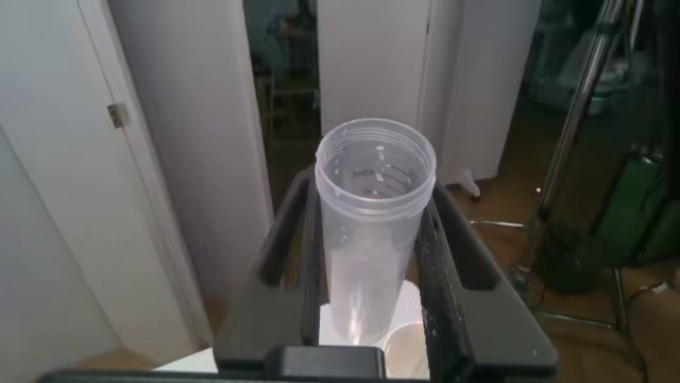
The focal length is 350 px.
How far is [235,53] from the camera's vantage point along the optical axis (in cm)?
78.2

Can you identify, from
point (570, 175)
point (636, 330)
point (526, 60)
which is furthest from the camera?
point (570, 175)

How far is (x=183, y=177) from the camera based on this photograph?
3.352 feet

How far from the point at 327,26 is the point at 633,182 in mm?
1344

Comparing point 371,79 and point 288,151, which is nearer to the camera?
point 371,79

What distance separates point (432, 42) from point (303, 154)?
135.5 centimetres

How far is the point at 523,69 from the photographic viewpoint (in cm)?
168.9

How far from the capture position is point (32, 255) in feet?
3.085

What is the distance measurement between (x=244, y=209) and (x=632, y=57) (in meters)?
1.226

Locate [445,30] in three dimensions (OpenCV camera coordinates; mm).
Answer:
(418, -637, 1326)

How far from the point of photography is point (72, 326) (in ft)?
3.561

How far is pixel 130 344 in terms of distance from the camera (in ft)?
3.846

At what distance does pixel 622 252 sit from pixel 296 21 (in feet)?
8.927

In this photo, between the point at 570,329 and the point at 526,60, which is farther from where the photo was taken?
the point at 526,60

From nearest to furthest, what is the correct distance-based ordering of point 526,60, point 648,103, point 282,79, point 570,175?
point 648,103
point 526,60
point 570,175
point 282,79

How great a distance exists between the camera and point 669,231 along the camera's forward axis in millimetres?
1375

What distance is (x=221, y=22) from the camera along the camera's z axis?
0.752 meters

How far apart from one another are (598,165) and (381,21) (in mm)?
1973

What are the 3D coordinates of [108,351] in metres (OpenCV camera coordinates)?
(-0.797, 0.544, 1.187)

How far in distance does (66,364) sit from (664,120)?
2043 mm

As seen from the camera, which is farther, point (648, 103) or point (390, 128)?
point (648, 103)

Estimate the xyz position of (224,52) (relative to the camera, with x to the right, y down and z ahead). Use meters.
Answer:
(-0.259, -0.325, 0.784)

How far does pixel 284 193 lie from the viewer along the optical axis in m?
2.034
